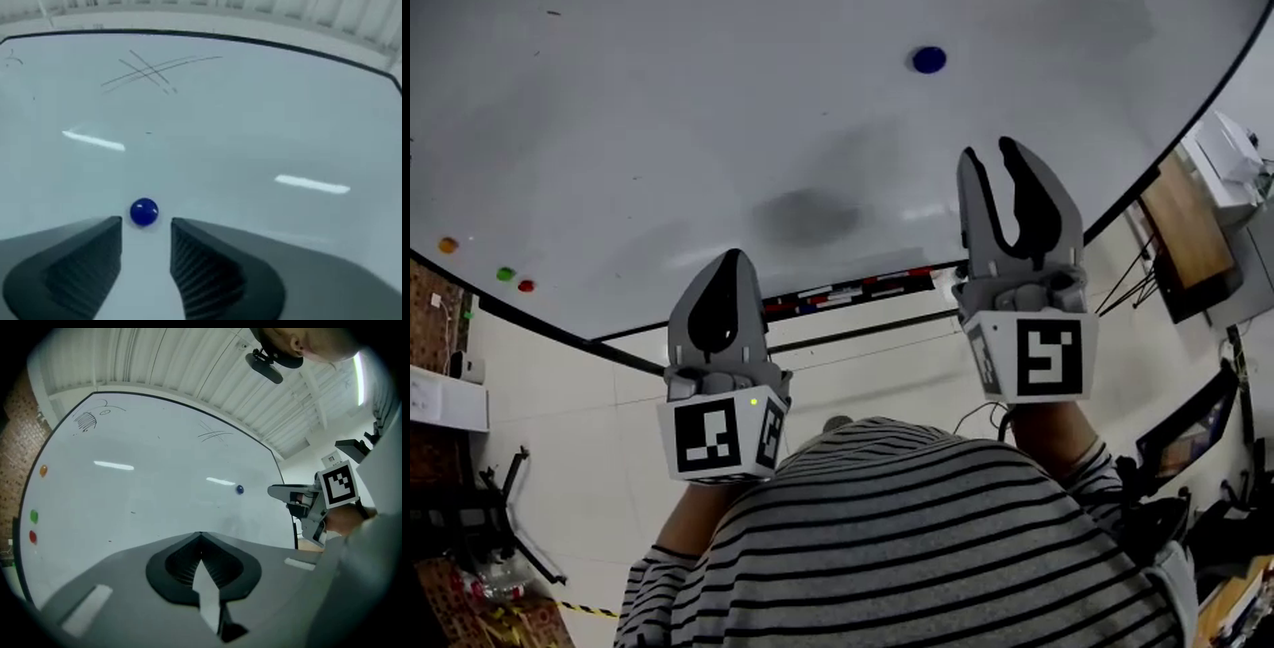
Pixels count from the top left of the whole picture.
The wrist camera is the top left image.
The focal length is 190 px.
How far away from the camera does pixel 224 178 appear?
23.5 cm

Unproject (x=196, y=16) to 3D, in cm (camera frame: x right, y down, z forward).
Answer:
(2.1, -108.2, 124.7)

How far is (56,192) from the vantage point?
7.69 inches

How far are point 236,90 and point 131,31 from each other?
306 millimetres

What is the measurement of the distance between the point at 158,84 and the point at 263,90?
17.6 centimetres

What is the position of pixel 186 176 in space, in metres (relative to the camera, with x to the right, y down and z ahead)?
(-0.017, 0.020, 0.230)

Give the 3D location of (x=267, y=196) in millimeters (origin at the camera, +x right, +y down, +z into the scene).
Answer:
(75, 42, 230)

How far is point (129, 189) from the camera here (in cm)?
21.3

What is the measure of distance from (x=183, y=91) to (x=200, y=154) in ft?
0.378

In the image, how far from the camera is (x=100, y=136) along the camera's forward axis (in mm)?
239

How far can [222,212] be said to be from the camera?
21.6 cm

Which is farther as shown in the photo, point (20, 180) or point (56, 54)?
point (56, 54)

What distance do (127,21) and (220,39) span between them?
1370 mm

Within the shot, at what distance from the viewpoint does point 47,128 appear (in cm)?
23.2

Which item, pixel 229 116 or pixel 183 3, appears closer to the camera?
pixel 229 116

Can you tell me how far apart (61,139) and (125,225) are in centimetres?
15.6

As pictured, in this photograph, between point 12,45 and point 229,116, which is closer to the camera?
point 229,116

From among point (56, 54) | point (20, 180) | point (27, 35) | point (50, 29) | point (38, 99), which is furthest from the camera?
point (50, 29)

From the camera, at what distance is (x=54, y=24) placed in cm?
116.2

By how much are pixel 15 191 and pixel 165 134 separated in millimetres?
219

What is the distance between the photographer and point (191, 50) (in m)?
0.355

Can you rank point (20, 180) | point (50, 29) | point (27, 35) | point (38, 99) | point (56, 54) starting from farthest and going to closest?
point (50, 29) > point (27, 35) > point (56, 54) > point (38, 99) > point (20, 180)

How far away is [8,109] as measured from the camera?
9.36 inches
